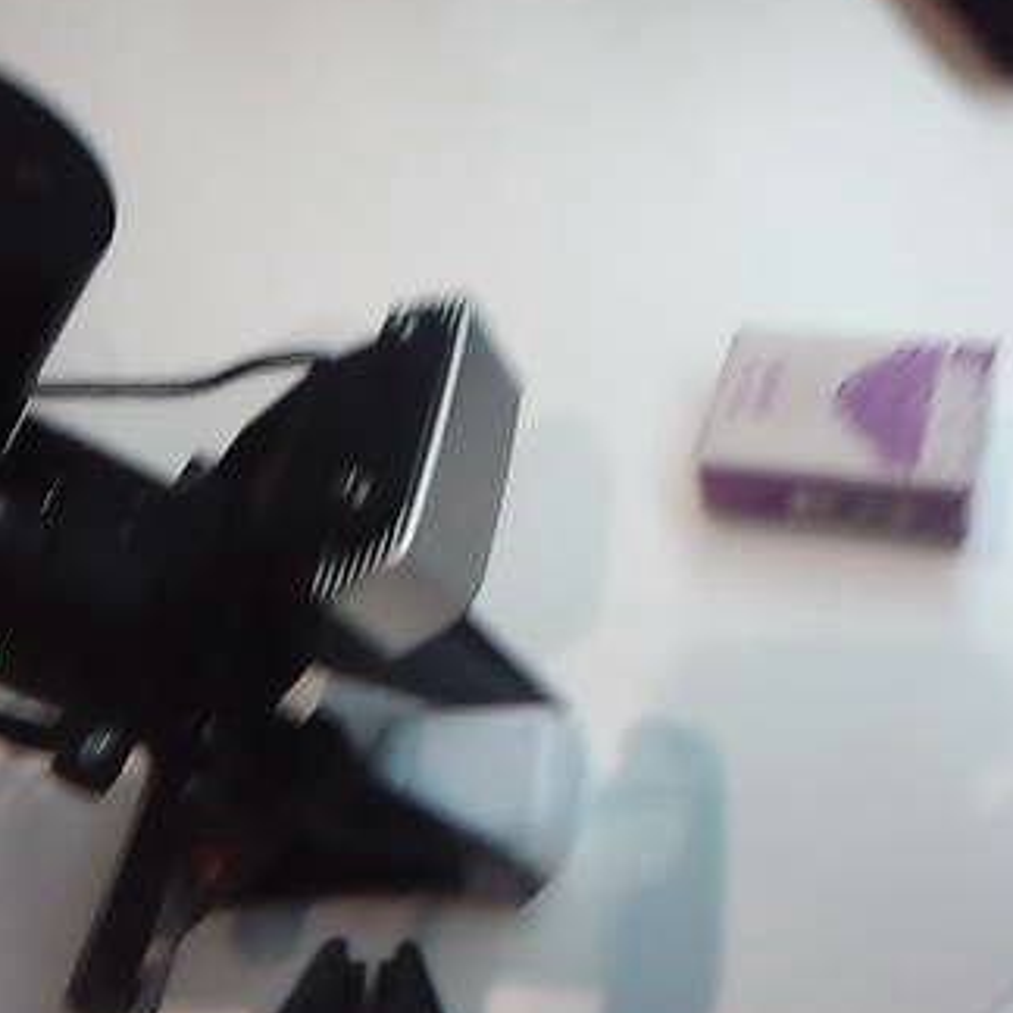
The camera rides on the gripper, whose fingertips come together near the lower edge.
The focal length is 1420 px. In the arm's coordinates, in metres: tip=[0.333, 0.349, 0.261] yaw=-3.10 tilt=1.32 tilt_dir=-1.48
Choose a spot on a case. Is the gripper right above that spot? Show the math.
Case: pixel (501, 792)
Where the gripper would land: below the image
Offset right in the image ≈ -0.033 m
Offset up in the image ≈ 0.144 m
Image right, in the arm's axes = (cos(yaw), sin(yaw)) = (cos(-3.10), sin(-3.10)) = (-0.999, -0.042)
Image up, in the arm's axes = (-sin(yaw), cos(yaw)) = (0.042, -0.999)
Move = offset right · image right + offset up · image up = -0.033 · (-0.999, -0.042) + 0.144 · (0.042, -0.999) = (0.039, -0.142) m
Target = tip + move = (0.333, 0.349) + (0.039, -0.142) = (0.372, 0.207) m
Distance to move = √(0.039² + (-0.142)²) = 0.147 m
Lined up (within 0.02 m)? 0.147 ≥ 0.02, so no
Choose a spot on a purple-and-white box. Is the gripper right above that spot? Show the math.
Purple-and-white box: pixel (848, 429)
Where the gripper would land: below the image
Offset right in the image ≈ 0.064 m
Offset up in the image ≈ 0.238 m
Image right, in the arm's axes = (cos(yaw), sin(yaw)) = (cos(-3.10), sin(-3.10)) = (-0.999, -0.042)
Image up, in the arm's axes = (-sin(yaw), cos(yaw)) = (0.042, -0.999)
Move = offset right · image right + offset up · image up = 0.064 · (-0.999, -0.042) + 0.238 · (0.042, -0.999) = (-0.054, -0.240) m
Target = tip + move = (0.333, 0.349) + (-0.054, -0.240) = (0.279, 0.109) m
Distance to move = √((-0.054)² + (-0.240)²) = 0.246 m
Lined up (within 0.02 m)? 0.246 ≥ 0.02, so no
